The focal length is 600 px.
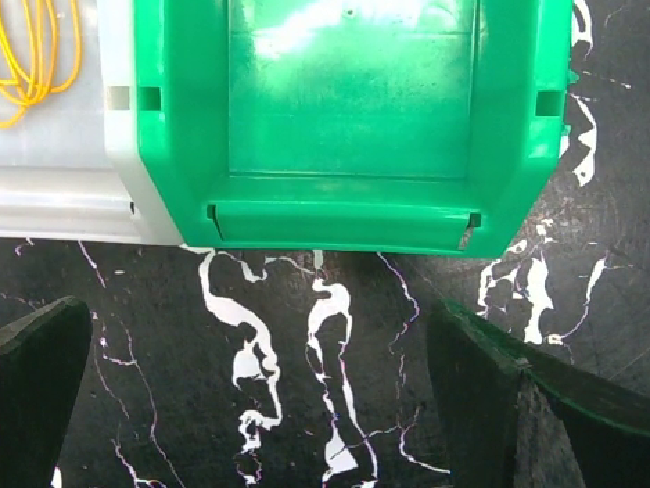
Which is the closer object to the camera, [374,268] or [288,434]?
[374,268]

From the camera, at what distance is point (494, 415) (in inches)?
4.09

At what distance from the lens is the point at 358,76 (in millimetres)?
242

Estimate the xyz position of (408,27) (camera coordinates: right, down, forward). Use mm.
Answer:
(32, -85, 237)

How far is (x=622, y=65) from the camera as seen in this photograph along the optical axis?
0.238m

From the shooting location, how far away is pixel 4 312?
0.279 m

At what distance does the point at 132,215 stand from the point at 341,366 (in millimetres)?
118

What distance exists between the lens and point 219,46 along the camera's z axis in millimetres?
232

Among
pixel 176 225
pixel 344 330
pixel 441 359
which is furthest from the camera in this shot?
pixel 344 330

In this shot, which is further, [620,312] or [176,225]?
[620,312]

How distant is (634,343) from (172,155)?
0.208m

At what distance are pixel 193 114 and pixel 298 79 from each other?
0.062 metres

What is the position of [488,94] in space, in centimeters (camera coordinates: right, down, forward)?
(5.7, -5.2, 21.4)

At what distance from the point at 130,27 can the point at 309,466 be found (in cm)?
21.1

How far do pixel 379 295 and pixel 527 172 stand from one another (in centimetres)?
10.5

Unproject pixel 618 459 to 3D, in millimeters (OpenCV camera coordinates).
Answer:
(32, 23, 67)

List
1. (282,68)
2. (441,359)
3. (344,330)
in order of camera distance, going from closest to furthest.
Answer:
(441,359) → (282,68) → (344,330)

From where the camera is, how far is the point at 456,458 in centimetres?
12.6

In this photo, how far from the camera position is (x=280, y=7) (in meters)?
0.238

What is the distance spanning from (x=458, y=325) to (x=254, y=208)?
10.6 cm

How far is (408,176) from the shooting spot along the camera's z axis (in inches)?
9.81

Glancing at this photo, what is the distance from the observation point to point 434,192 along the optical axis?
0.755 ft
